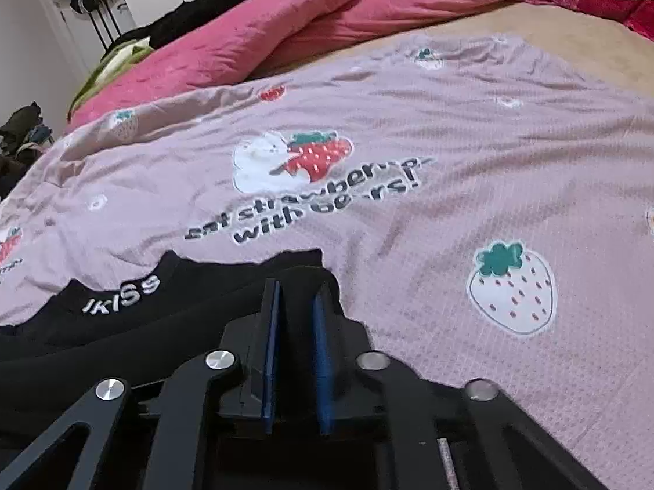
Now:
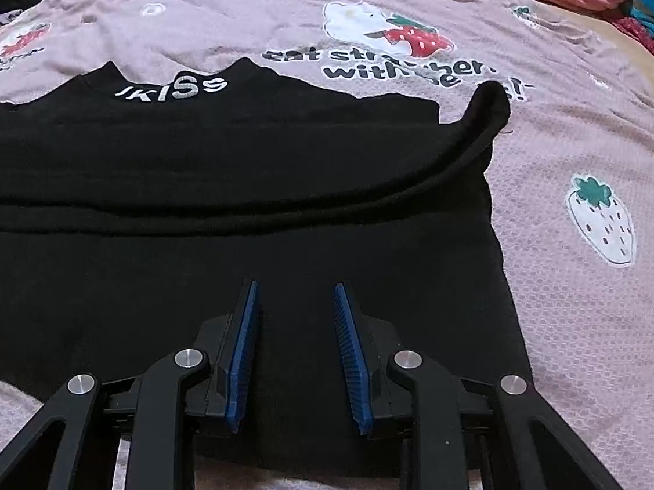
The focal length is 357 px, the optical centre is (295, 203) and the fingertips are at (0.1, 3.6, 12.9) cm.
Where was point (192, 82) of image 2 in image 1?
[133, 289]
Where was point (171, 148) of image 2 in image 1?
[126, 360]
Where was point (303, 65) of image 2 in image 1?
[218, 237]
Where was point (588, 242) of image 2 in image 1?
[493, 323]
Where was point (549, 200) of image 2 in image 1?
[448, 295]
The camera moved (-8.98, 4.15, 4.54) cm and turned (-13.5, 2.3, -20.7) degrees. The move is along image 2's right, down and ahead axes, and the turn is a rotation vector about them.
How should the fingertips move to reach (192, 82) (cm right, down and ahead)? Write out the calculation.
Same point in image 1: (133, 289)
Lens distortion: too large to triangulate
Estimated depth ≈ 25.8 cm
Right of the camera ≈ -8.0 cm
Down from the camera ≈ -9.4 cm
Offset = (right, down, depth) − fingertips = (-8.0, -9.4, 25.8) − (0.1, 3.6, 12.9) = (-8.1, -13.0, 12.9) cm
Is that point where the fingertips would close? no
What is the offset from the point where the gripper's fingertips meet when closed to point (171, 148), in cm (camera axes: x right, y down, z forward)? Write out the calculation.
Same point in image 1: (126, 360)
Lens distortion: too large to triangulate
Estimated depth ≈ 19.2 cm
Right of the camera ≈ -7.1 cm
Down from the camera ≈ -3.1 cm
Offset = (right, down, depth) − fingertips = (-7.1, -3.1, 19.2) − (0.1, 3.6, 12.9) = (-7.2, -6.7, 6.3) cm
Is that point where the fingertips would close? no
